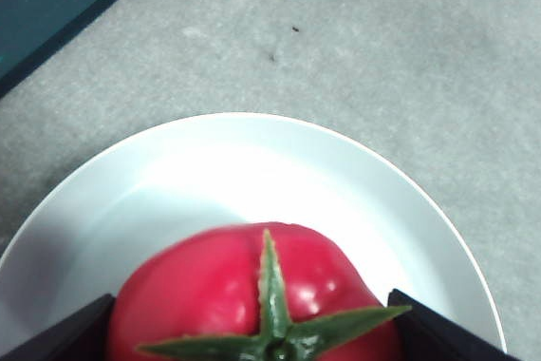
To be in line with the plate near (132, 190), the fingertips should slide 49 mm to the left.
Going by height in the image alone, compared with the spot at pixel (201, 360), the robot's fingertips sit higher.
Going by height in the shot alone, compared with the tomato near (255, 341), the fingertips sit higher.
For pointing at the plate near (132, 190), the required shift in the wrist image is up.
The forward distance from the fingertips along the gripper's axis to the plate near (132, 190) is 57 mm.
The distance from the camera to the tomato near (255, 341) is 99 mm.
